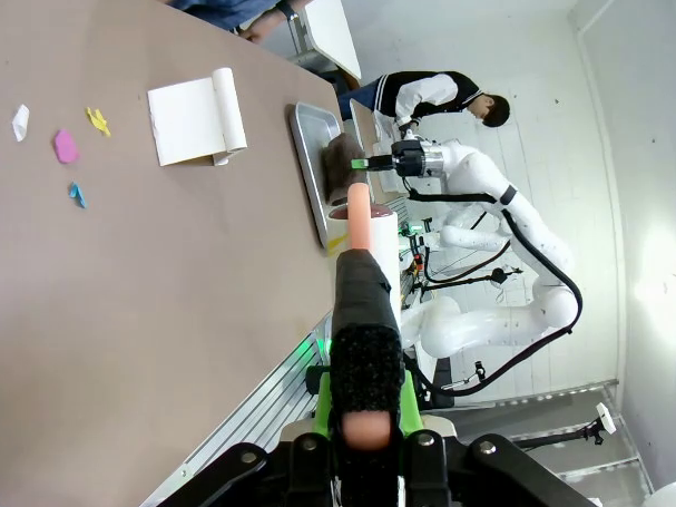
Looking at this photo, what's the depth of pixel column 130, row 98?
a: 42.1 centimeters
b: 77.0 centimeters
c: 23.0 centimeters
a

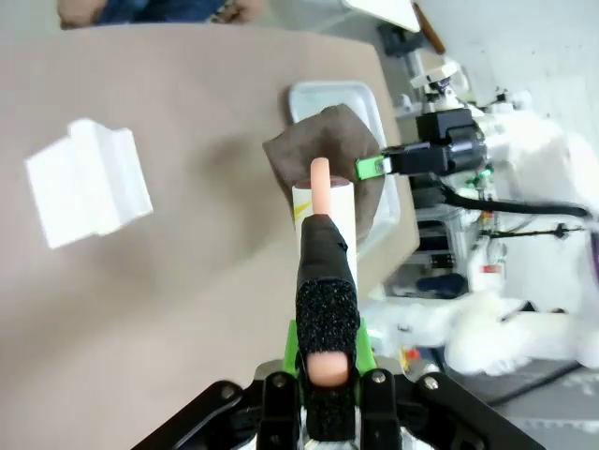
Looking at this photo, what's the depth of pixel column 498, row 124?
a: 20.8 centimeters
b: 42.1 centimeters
b

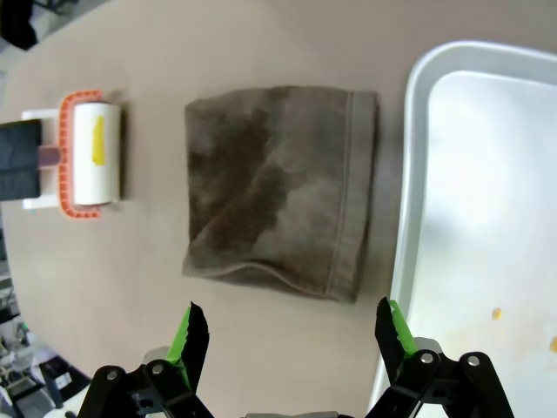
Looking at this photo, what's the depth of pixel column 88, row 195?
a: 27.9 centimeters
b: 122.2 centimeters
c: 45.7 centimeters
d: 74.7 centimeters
a

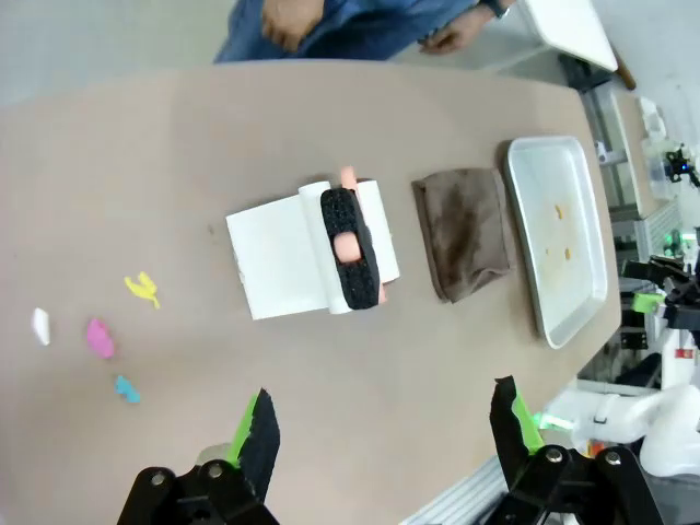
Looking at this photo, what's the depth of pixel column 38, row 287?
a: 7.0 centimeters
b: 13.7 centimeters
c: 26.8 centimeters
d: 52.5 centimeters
c

